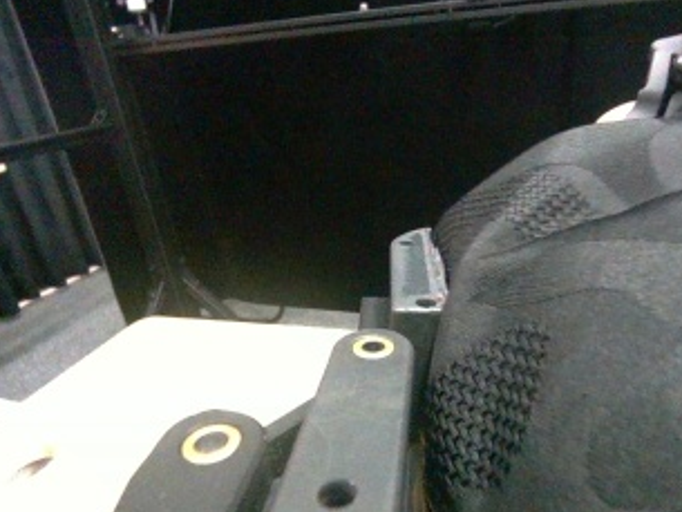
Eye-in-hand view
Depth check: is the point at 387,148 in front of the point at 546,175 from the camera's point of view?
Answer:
No.
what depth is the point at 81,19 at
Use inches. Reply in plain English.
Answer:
Approximately 46.3 in.
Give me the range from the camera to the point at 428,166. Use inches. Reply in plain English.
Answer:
The camera is 41.0 in from the point at 428,166.
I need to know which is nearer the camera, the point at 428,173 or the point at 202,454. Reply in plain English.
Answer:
Looks like the point at 202,454.
